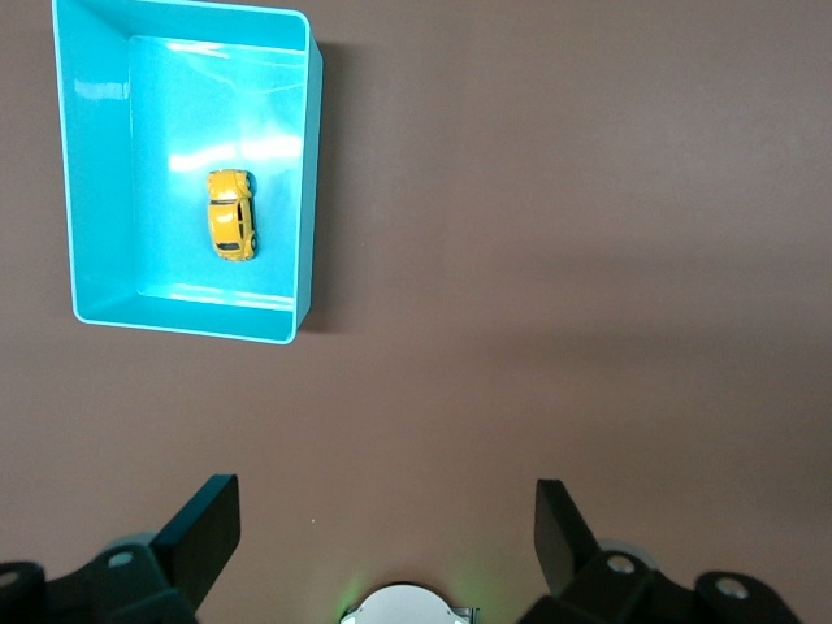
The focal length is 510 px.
Input: Is the yellow beetle car small enough across to fit a 3.3 centimetres opening?
Output: nope
Input: How far is the yellow beetle car from where the picture was taken? A rough figure will do. Say it as you would aloud.
Output: fifty-seven centimetres
Input: Give the true size of the yellow beetle car along its longest axis. A rough figure will do. Say it as you would aloud.
Output: ten centimetres
